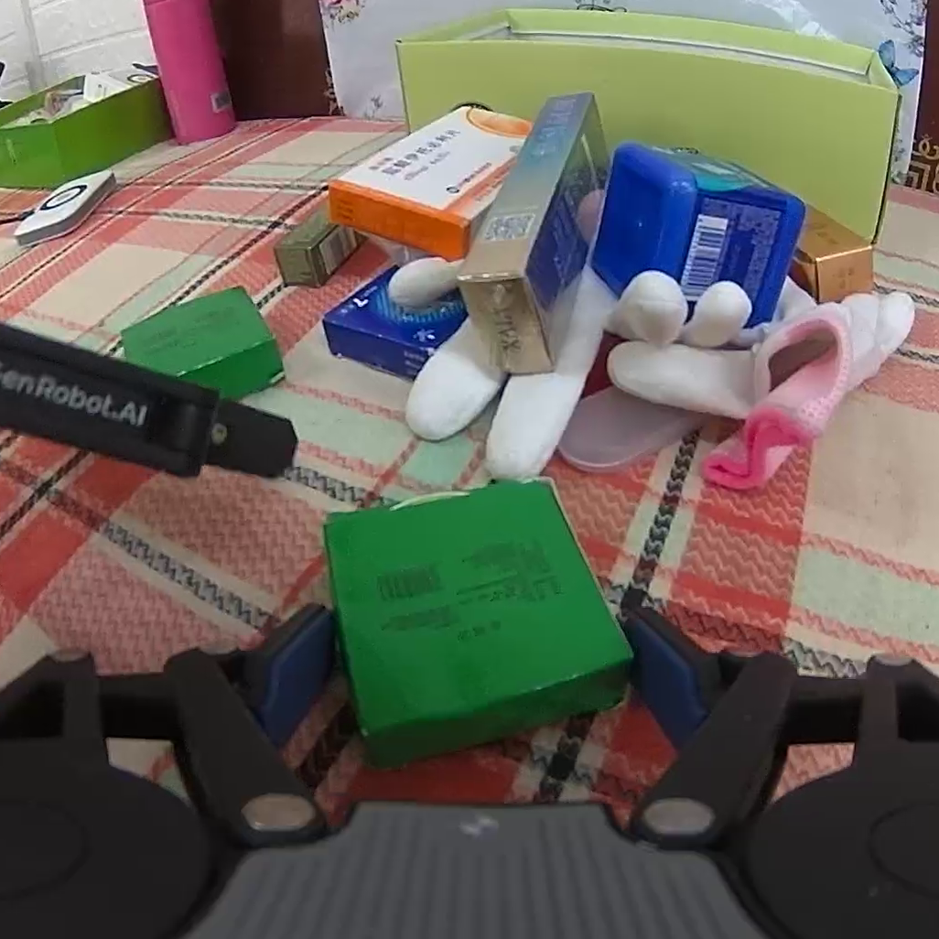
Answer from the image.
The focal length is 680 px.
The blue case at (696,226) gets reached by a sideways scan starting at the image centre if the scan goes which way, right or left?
right
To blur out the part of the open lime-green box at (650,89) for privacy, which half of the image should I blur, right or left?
right
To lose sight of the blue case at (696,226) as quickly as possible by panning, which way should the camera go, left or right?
left
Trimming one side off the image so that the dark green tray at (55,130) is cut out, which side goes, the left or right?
left
